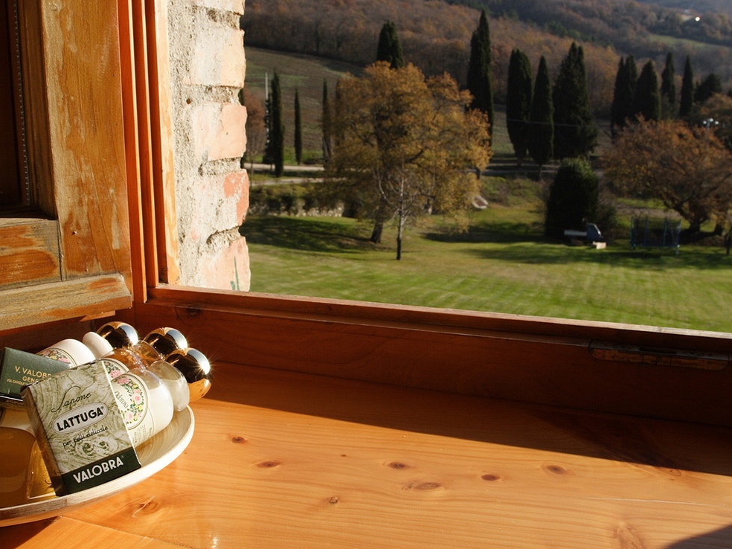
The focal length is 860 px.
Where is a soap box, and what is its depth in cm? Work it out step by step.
Pixel: (79, 428)
Edges: (62, 374), (99, 485)
Size in pixels = √((99 − 62)² + (485 − 374)²) = 117 px
Real size ≈ 6.4 cm
Distance = focal length × real size ÷ size in pixels = 860 × 6.4 ÷ 117 = 47.0 cm
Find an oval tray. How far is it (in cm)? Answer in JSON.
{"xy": [7, 516], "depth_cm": 44.7}
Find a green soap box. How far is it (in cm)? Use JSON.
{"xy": [4, 376], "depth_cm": 50.3}
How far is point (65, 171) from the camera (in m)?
0.716
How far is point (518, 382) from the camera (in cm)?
72.9
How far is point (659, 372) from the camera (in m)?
0.682
